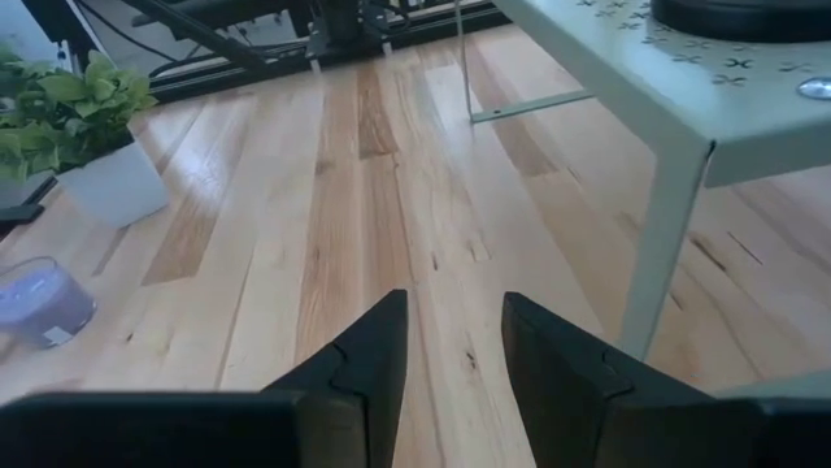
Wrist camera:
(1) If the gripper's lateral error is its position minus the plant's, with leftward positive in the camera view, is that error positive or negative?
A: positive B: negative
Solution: B
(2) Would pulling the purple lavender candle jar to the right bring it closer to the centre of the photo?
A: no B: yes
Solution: B
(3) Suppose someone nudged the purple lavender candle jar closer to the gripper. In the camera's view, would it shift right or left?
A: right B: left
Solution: A
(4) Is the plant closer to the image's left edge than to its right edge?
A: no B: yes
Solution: B
